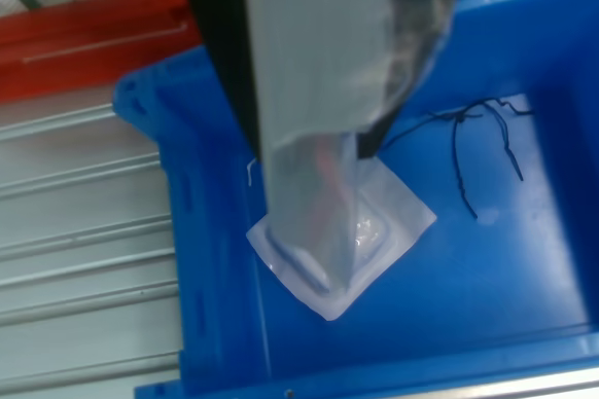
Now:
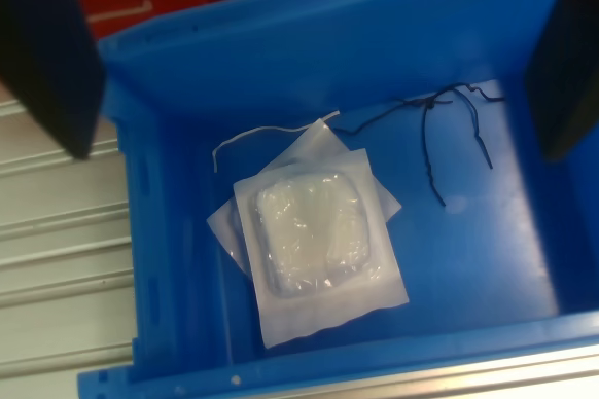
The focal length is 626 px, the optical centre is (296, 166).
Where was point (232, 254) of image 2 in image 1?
[271, 267]
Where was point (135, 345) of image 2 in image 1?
[181, 357]
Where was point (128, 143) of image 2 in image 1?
[169, 161]
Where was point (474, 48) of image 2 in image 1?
[506, 65]
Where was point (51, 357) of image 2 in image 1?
[93, 367]
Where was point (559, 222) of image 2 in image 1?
[589, 234]
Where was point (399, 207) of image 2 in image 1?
[434, 218]
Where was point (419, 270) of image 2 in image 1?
[452, 281]
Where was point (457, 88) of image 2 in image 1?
[487, 103]
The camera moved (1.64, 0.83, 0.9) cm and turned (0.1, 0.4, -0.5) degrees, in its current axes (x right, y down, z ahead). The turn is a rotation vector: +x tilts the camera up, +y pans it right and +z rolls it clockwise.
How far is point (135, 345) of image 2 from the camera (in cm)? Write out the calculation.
Same point in image 1: (181, 357)
Lens distortion: small
With the camera's turn undone = (181, 357) rotated by (-0.1, -0.4, 0.5) degrees = (175, 357)
Shift in x = 175 - 135 = 40 px
Pixels from centre = 175 - 296 = -121 px
Depth = (focal length × move right - pixels from centre × move ahead) / shift = (626 × 1.64 - (-121) × 0.9) / 40 = (1026.64 - (-108.9)) / 40 = 1135.54 / 40 = 28.4 cm
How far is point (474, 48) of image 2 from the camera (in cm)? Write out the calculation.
Same point in image 1: (506, 65)
Lens distortion: small
With the camera's turn undone = (506, 65) rotated by (-0.1, -0.4, 0.5) degrees = (502, 68)
Shift in x = 502 - 474 = 28 px
Pixels from centre = 502 - 296 = 206 px
Depth = (focal length × move right - pixels from centre × move ahead) / shift = (626 × 1.64 - 206 × 0.9) / 28 = (1026.64 - 185.4) / 28 = 841.24 / 28 = 30.0 cm
